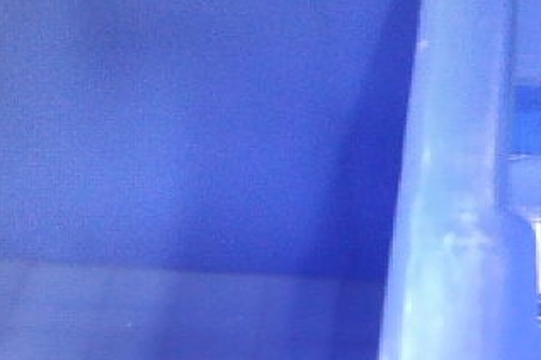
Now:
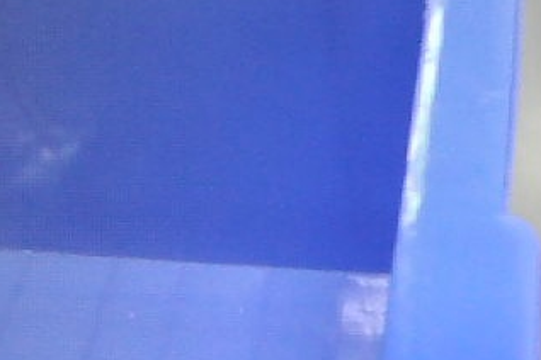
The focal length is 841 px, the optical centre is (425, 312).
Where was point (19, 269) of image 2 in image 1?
[14, 272]
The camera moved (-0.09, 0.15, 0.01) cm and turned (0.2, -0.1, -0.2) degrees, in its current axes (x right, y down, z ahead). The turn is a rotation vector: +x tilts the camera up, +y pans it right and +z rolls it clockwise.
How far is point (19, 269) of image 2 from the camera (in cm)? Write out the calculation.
In image 1: (14, 272)
Lens distortion: small
With the camera's turn undone = (14, 272) rotated by (-0.2, 0.1, 0.2) degrees = (16, 274)
Shift in y = 274 - 269 = 5 px, too small to triangulate
Depth by eye ≈ 32.9 cm
